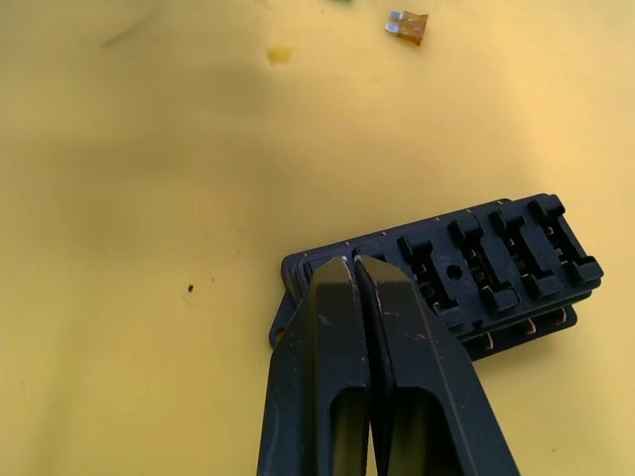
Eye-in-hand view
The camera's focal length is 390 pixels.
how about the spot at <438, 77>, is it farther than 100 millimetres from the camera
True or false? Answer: True
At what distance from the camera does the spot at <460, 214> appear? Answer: 13.4 centimetres
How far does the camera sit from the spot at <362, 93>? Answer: 16.3 centimetres
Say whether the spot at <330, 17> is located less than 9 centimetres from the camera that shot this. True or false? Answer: False
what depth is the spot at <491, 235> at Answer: 12.4 centimetres
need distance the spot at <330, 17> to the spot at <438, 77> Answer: 5.5 centimetres
